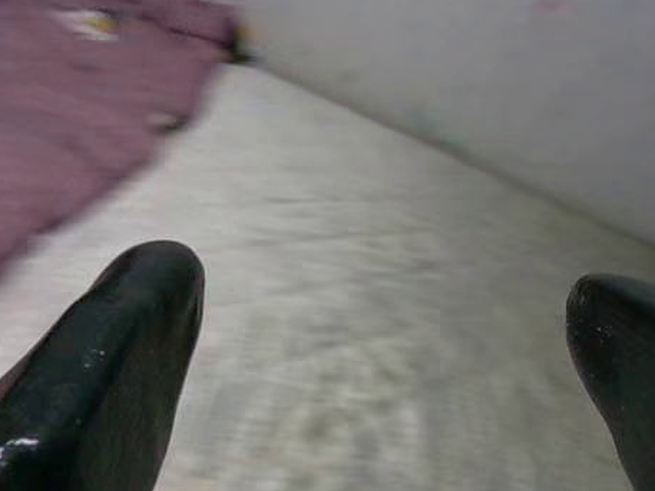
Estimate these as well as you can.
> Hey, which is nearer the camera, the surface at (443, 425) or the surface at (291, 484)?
the surface at (291, 484)
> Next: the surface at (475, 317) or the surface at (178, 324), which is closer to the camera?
the surface at (178, 324)
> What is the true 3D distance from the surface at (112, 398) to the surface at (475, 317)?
81.0 cm
